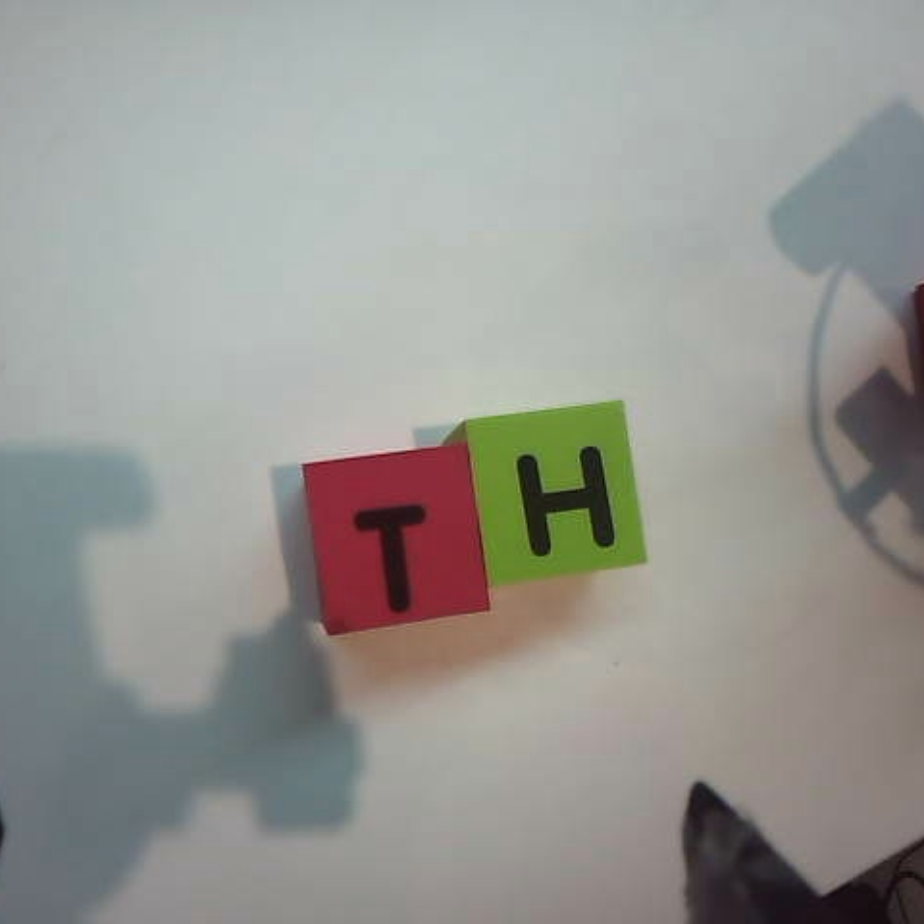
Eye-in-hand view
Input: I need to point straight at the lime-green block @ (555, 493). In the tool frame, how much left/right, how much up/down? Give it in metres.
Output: right: 0.048 m; down: 0.057 m
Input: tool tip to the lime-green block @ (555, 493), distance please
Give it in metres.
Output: 0.179 m
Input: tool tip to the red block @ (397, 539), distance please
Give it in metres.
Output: 0.160 m
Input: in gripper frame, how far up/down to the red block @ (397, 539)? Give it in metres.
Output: down: 0.063 m
